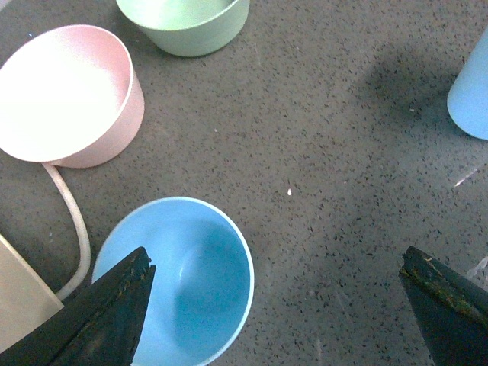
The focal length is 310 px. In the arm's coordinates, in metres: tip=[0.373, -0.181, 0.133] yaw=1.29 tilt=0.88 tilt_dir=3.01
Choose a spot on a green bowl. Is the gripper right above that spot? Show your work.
Green bowl: pixel (180, 19)
Going straight down, the gripper lands at: (282, 274)
Offset right in the picture ~ -0.088 m
Offset up in the picture ~ 0.231 m
Picture right, in the arm's axes = (cos(yaw), sin(yaw)) = (cos(1.29), sin(1.29)) = (0.277, 0.961)
Picture up, in the arm's axes = (-sin(yaw), cos(yaw)) = (-0.961, 0.277)
Move = offset right * picture right + offset up * picture up = -0.088 * (0.277, 0.961) + 0.231 * (-0.961, 0.277) = (-0.246, -0.021) m
Goal = tip + move = (0.373, -0.181) + (-0.246, -0.021) = (0.127, -0.202) m
Distance to move = sqrt((-0.246)**2 + (-0.021)**2) = 0.247 m
Lined up (within 0.02 m)? 0.247 >= 0.02, so no
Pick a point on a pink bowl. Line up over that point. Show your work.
Pink bowl: pixel (72, 98)
Going straight down, the gripper lands at: (282, 274)
Offset right in the picture ~ -0.187 m
Offset up in the picture ~ 0.152 m
Picture right, in the arm's axes = (cos(yaw), sin(yaw)) = (cos(1.29), sin(1.29)) = (0.277, 0.961)
Picture up, in the arm's axes = (-sin(yaw), cos(yaw)) = (-0.961, 0.277)
Move = offset right * picture right + offset up * picture up = -0.187 * (0.277, 0.961) + 0.152 * (-0.961, 0.277) = (-0.198, -0.138) m
Goal = tip + move = (0.373, -0.181) + (-0.198, -0.138) = (0.175, -0.319) m
Distance to move = sqrt((-0.198)**2 + (-0.138)**2) = 0.241 m
Lined up before the move (within 0.02 m)? 0.241 >= 0.02, so no
